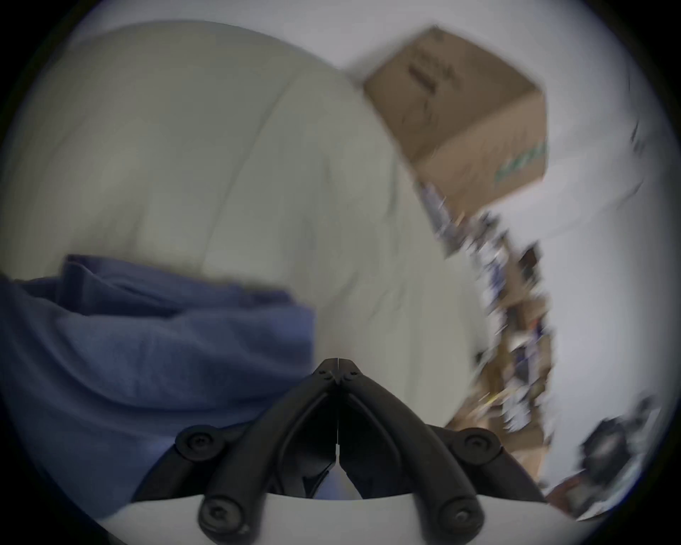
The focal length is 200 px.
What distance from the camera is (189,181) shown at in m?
0.11

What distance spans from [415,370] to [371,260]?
163mm

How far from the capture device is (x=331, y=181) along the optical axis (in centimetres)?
22.2

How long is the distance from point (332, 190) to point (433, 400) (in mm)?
343

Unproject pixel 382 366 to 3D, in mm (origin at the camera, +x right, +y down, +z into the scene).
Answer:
(45, 100, 199)

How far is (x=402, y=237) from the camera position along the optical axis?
31.4 cm

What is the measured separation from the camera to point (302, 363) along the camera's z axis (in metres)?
0.14

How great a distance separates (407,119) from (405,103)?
8.2cm

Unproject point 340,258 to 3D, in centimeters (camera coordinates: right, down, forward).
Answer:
(0.0, -1.5, 19.8)

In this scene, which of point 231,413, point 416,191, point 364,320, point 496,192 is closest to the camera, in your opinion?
point 231,413

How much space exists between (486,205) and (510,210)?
1714 mm

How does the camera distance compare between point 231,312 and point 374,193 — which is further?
point 374,193

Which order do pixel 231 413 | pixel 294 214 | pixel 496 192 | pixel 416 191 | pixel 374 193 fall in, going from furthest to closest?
pixel 496 192 → pixel 416 191 → pixel 374 193 → pixel 294 214 → pixel 231 413

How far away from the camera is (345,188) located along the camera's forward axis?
9.42 inches

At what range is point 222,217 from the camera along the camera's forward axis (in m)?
0.12

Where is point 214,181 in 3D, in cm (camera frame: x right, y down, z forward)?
(-9.7, -7.1, 12.4)

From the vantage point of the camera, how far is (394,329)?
9.11 inches

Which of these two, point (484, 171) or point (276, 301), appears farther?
point (484, 171)

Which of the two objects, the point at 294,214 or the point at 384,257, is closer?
the point at 294,214

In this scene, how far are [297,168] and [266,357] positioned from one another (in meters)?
0.18

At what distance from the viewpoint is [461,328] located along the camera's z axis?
43.8cm

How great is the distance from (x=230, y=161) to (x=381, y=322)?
219mm

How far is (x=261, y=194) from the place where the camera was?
5.98 inches
